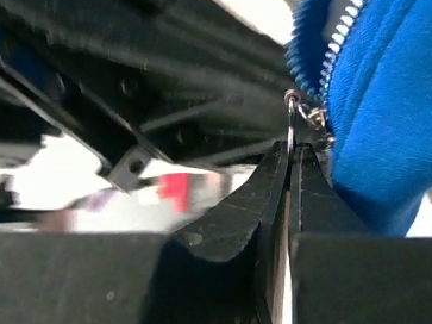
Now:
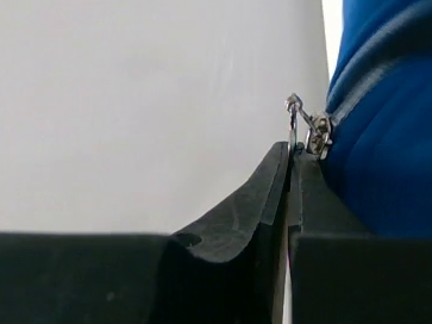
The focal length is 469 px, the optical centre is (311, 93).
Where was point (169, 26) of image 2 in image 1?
out of view
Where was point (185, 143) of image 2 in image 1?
out of view
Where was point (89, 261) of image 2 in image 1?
on the gripper
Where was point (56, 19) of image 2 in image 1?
out of view
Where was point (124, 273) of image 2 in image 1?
on the gripper
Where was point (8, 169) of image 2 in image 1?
out of view
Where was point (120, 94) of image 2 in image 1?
out of view
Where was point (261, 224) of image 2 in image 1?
on the gripper
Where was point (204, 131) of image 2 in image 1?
out of view
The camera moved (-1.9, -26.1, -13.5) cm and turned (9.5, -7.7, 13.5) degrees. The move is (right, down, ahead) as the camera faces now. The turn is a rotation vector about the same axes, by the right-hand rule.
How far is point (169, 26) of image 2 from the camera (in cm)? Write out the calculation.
Same point in image 1: out of view, so can't triangulate
Estimated depth ≈ 64.5 cm
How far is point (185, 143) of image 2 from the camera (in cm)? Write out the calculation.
Same point in image 1: out of view, so can't triangulate
Estimated depth ≈ 71.0 cm
